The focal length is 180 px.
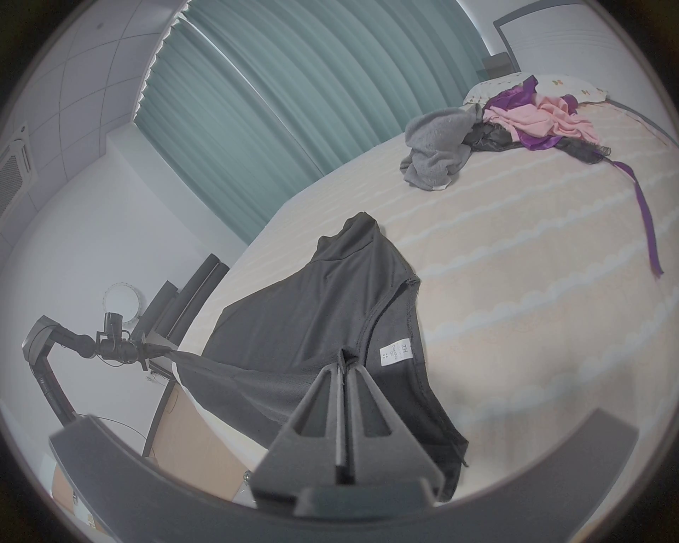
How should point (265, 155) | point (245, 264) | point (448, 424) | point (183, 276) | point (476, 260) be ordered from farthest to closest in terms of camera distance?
1. point (183, 276)
2. point (265, 155)
3. point (245, 264)
4. point (476, 260)
5. point (448, 424)

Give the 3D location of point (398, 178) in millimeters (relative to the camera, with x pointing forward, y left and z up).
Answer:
(457, -161, 255)

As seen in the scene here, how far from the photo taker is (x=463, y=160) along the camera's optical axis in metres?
0.317

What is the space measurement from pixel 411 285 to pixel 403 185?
0.306m

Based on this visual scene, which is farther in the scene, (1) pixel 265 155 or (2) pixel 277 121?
(1) pixel 265 155

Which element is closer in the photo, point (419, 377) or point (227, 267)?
point (419, 377)

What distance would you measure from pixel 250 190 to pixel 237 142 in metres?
0.560

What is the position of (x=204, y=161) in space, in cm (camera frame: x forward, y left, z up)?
(165.3, 159.7, 129.6)

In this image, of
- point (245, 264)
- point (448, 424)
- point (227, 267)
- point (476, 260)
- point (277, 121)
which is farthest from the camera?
point (227, 267)

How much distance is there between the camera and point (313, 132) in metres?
1.302

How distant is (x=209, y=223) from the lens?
2107 mm

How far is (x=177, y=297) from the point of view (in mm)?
1635

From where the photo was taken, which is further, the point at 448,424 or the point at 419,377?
the point at 419,377

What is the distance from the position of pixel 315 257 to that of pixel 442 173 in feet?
0.985

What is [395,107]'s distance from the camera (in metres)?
1.040

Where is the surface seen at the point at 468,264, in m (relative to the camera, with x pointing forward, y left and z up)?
(0.181, -0.147, 0.008)

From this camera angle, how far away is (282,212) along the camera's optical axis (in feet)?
4.121

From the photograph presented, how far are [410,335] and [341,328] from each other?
0.295 ft

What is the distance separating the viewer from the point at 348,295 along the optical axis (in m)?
0.259

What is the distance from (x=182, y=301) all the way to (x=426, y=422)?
95.69 inches

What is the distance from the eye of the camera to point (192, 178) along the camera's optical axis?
1.819 meters

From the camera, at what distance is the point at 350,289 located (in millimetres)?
265

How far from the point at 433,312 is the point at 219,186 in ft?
8.511
